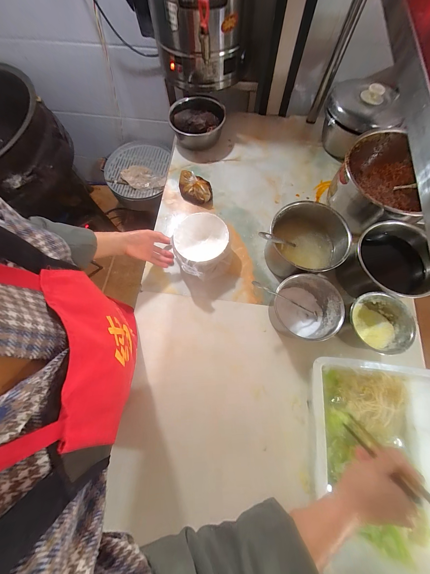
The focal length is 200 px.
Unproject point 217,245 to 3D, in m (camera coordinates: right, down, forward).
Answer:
(0.008, -0.117, 0.563)

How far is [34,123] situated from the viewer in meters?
1.042

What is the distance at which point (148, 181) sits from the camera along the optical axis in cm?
119.3

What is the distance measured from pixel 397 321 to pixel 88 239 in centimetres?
75.8

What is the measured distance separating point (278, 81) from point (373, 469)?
1.100 metres

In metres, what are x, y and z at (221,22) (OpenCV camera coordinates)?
(0.022, -0.830, 0.621)

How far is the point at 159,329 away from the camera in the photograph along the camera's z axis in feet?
1.844

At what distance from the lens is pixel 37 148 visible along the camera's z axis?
1.057 m

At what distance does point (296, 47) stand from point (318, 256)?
674mm

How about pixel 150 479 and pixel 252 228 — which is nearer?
pixel 150 479

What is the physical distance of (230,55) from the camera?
0.668 meters

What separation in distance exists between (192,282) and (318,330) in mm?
373

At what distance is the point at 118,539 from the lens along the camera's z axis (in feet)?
0.689

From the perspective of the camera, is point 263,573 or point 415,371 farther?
point 415,371

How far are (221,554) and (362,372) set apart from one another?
45.0 cm

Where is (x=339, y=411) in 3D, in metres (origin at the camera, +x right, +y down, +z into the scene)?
(0.285, 0.282, 0.450)

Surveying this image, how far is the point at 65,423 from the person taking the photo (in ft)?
0.617

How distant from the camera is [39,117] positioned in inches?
40.92

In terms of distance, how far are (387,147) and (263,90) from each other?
0.545 metres

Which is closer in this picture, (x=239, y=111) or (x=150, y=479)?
(x=150, y=479)

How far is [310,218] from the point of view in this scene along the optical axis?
1.821 feet

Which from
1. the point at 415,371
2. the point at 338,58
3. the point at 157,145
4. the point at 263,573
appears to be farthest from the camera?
the point at 157,145

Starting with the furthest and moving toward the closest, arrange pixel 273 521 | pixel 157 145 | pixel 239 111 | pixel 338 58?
pixel 157 145 > pixel 239 111 > pixel 338 58 > pixel 273 521
